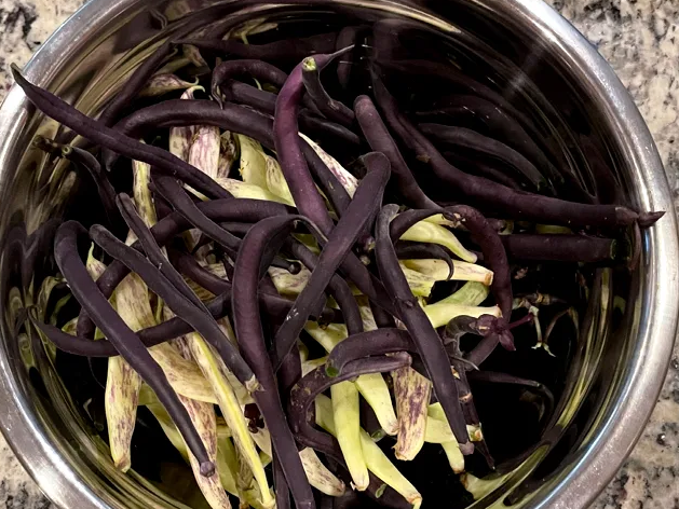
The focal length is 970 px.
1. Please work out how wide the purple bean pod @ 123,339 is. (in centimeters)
Maybe 0.8 centimeters.
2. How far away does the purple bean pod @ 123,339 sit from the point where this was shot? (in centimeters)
It's about 34.7 centimeters away.
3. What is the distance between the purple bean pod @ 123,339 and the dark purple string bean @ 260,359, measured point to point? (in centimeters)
Straight line: 5.0 centimeters.
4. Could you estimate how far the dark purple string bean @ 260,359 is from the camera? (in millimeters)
Somewhere near 342 millimeters.
